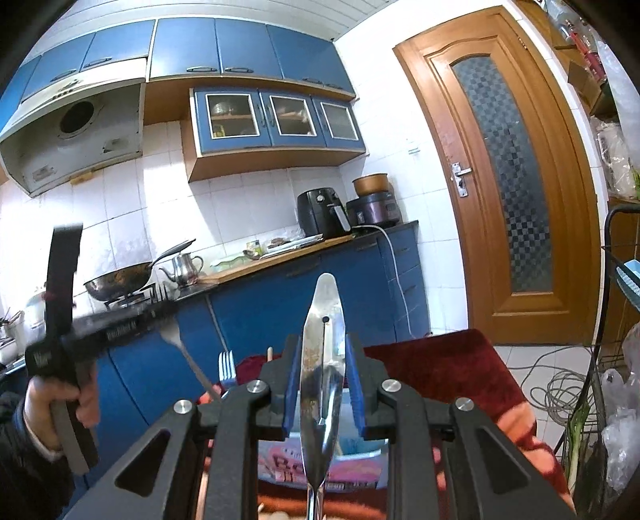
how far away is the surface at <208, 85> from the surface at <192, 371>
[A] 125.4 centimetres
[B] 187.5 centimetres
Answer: A
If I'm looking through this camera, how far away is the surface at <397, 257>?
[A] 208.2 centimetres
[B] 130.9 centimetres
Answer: B
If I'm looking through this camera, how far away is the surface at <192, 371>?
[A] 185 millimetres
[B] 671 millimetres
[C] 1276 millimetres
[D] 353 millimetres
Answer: B
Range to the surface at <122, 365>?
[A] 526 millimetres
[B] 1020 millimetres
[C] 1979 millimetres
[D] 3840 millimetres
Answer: A
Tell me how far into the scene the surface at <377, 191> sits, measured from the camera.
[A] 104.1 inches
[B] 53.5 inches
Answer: B
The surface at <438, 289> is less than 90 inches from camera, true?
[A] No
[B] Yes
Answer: B
